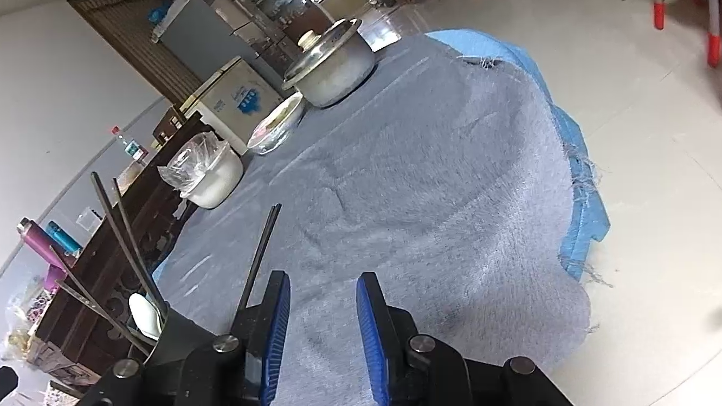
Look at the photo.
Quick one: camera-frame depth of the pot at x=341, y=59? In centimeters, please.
59.6 cm
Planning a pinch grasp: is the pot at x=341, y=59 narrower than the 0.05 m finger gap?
Nope
